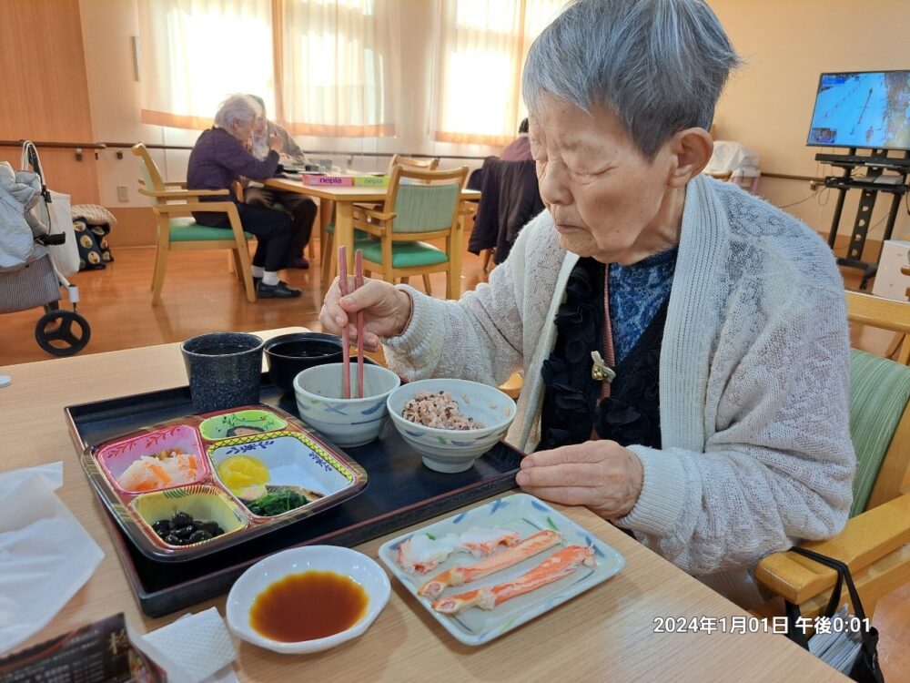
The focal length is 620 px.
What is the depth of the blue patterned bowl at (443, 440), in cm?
79.2
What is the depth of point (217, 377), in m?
0.877
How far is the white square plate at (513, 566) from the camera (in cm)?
61.5
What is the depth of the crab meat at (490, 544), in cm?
66.2
